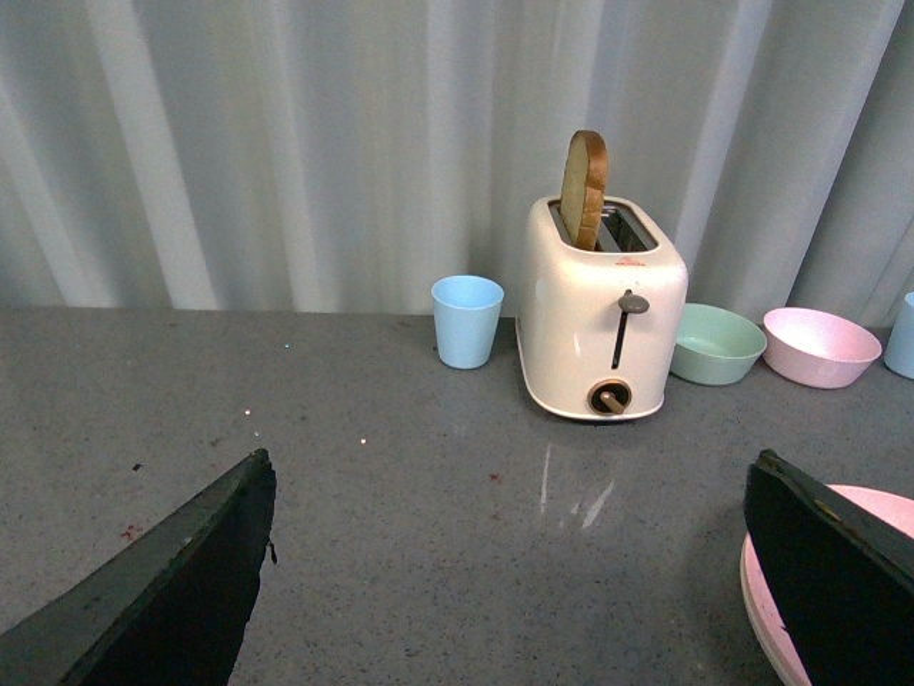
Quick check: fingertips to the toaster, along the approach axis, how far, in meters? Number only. 0.36
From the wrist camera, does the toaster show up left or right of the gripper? right
